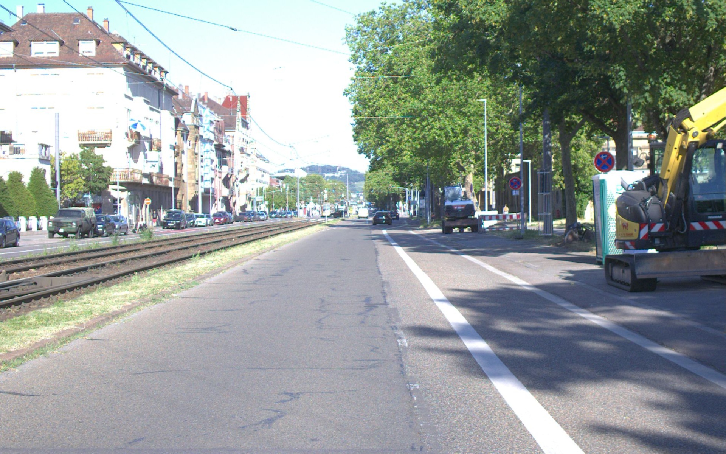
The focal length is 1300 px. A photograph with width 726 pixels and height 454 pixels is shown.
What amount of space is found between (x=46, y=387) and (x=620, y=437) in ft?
16.5

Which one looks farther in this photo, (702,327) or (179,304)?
(179,304)

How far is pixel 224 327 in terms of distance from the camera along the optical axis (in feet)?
55.1

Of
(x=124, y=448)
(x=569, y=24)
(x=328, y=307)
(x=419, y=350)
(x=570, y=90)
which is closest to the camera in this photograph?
(x=124, y=448)

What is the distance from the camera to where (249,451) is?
8.26 metres

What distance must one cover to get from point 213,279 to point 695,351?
1358 centimetres

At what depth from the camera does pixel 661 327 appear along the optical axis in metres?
17.3

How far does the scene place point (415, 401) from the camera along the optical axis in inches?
414

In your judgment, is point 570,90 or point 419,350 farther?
point 570,90

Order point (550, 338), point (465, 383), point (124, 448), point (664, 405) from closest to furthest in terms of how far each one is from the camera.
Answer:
point (124, 448) → point (664, 405) → point (465, 383) → point (550, 338)

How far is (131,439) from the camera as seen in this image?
8.66m

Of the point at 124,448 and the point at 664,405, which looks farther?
the point at 664,405

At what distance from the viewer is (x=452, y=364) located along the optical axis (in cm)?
1297

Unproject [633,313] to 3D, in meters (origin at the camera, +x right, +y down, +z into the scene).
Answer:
(4.09, 1.36, 19.41)

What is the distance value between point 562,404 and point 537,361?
291 centimetres

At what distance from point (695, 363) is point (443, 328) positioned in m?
3.94

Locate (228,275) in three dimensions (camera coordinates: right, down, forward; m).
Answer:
(-2.92, 1.17, 28.53)

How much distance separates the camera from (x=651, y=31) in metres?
34.2

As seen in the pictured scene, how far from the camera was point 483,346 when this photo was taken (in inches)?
576

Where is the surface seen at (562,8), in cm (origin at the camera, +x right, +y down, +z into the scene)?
(542, -570, 3483)

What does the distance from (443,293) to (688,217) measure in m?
4.61

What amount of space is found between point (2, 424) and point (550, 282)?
1925cm

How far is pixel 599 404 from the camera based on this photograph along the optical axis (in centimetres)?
1053
